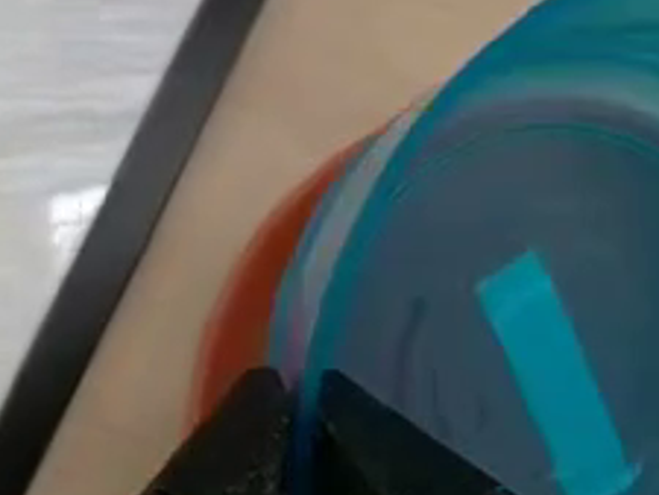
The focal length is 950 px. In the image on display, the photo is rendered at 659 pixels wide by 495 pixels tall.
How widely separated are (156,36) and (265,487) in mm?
310

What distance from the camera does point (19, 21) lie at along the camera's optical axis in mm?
350

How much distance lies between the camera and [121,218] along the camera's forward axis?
0.677 ft

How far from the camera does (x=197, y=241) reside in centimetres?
20.8

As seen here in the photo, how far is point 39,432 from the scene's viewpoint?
20.0cm

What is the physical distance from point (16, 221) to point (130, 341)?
161 mm

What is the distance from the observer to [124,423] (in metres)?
0.202

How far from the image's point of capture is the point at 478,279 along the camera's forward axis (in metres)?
0.152

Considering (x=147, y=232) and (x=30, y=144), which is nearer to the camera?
(x=147, y=232)

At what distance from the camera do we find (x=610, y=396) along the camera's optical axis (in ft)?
0.526

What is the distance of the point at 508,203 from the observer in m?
0.152

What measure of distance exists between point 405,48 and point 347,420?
5.82 inches

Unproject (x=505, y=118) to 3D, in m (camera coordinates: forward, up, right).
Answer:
(0.149, 0.020, 0.026)

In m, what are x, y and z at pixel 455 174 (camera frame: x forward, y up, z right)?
(0.148, 0.011, 0.019)

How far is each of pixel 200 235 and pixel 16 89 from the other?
0.176 metres

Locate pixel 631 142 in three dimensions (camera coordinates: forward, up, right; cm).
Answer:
(15.5, 1.6, 4.6)

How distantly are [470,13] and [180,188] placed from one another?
80mm

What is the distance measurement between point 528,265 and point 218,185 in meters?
0.081

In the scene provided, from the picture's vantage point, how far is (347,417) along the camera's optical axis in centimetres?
9.2
